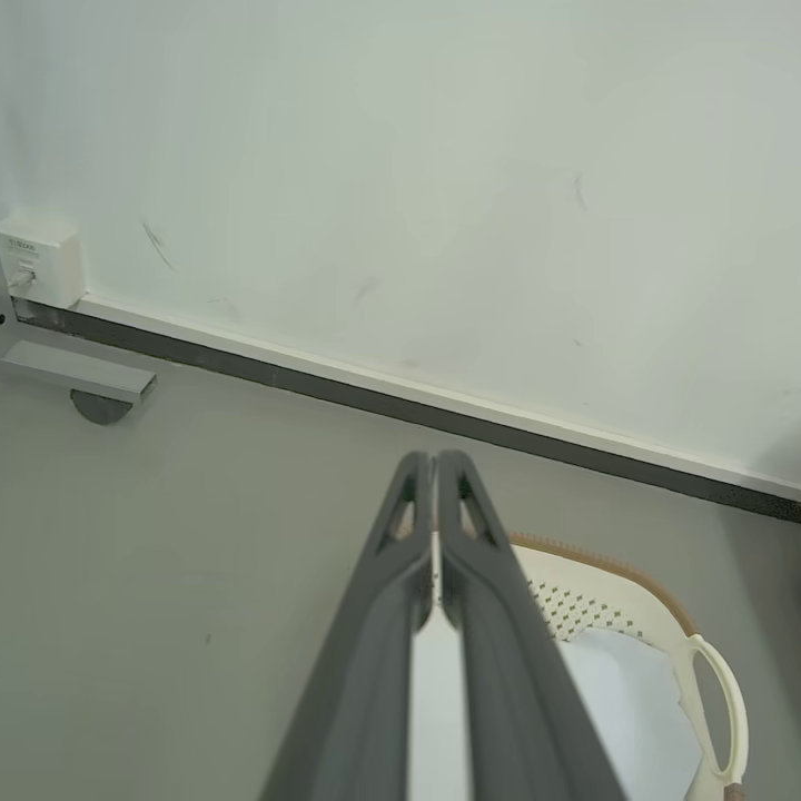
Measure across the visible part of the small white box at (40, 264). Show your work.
Real size ≈ 11.4 cm
Edge pixels: (33, 212), (46, 305)
Size in pixels = √((46 - 33)² + (305 - 212)²) = 94 px
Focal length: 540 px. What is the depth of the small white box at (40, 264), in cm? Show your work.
Distance from the camera = focal length · real size / size in pixels = 540 · 11.4 / 94 = 65.5 cm
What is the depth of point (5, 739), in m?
0.419
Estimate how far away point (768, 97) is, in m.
0.505
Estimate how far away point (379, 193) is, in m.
0.607
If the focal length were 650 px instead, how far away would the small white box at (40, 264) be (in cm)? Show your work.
Distance from the camera = focal length · real size / size in pixels = 650 · 11.4 / 94 = 78.8 cm
